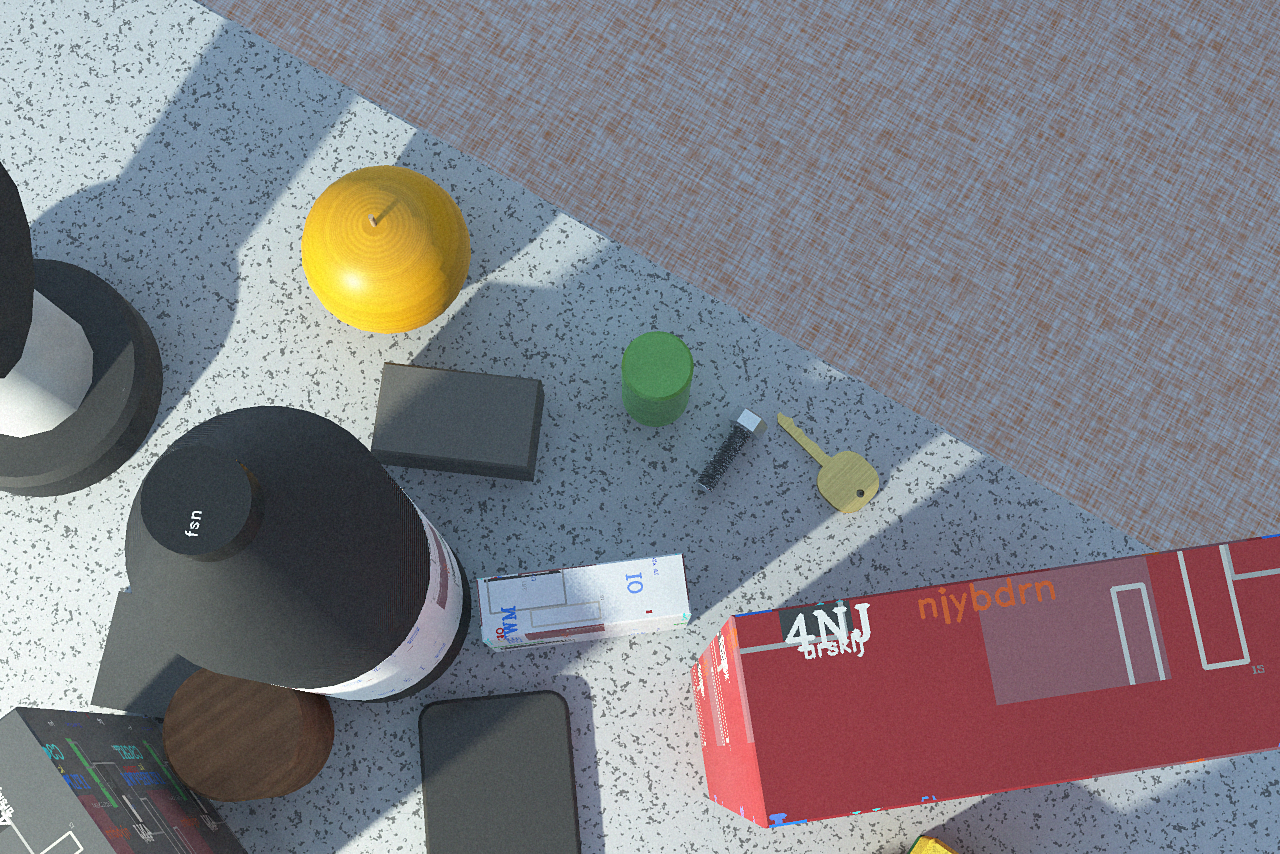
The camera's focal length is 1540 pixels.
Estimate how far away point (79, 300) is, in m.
0.715
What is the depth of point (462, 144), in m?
1.604
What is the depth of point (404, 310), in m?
0.698
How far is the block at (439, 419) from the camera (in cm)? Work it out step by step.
Physical size: about 7.5 cm
Edge pixels: (376, 412), (539, 431)
Size in the image = sqrt((539 - 376)^2 + (431 - 412)^2) = 164 px
Distance from the camera = focal length * physical size / size in the image = 1540 * 7.5 / 164 = 70.4 cm
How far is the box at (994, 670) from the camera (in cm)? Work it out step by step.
Physical size: about 5.9 cm
Edge pixels: (981, 578), (1012, 790)
Size in the image = sqrt((1012 - 981)^2 + (790 - 578)^2) = 214 px
Distance from the camera = focal length * physical size / size in the image = 1540 * 5.9 / 214 = 42.5 cm
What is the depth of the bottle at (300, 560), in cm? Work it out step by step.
Physical size: about 8.5 cm
Edge pixels: (275, 684), (329, 420)
Size in the image = sqrt((329 - 275)^2 + (684 - 420)^2) = 269 px
Distance from the camera = focal length * physical size / size in the image = 1540 * 8.5 / 269 = 48.7 cm
